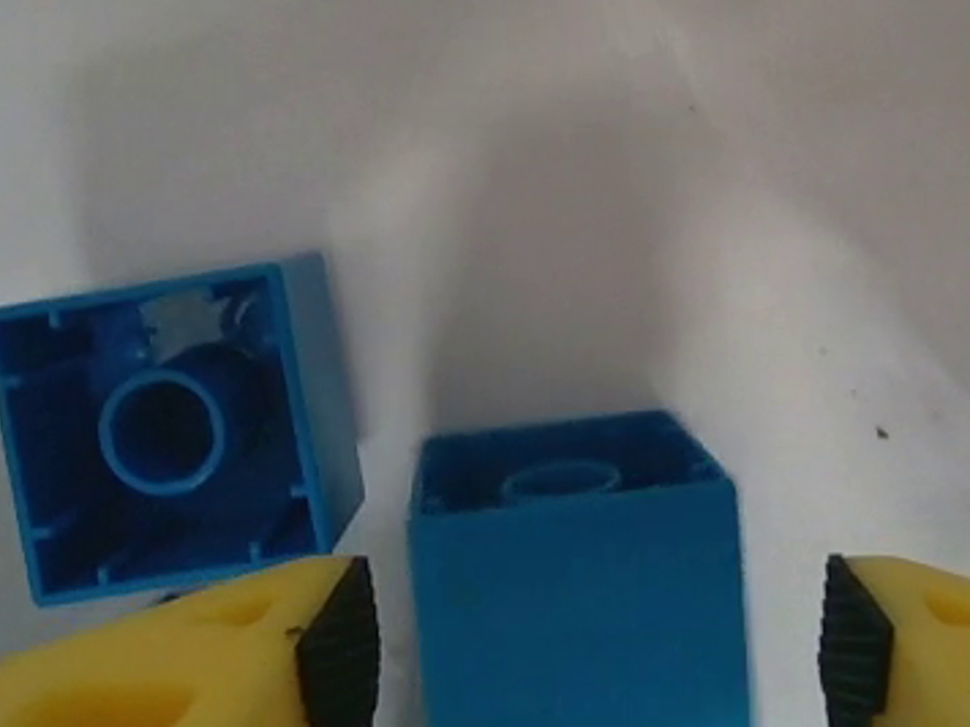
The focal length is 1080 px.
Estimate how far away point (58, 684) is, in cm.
6.8
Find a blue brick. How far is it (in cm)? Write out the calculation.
Pixel: (573, 562)
Opposite edges: (421, 644), (745, 624)
Size in the image = √((745 − 421)² + (644 − 624)²) = 325 px
Physical size ≈ 3.1 cm
Depth = focal length × physical size ÷ size in the image = 1080 × 3.1 ÷ 325 = 10.3 cm
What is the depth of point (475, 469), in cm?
12.6
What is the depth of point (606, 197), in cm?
13.4
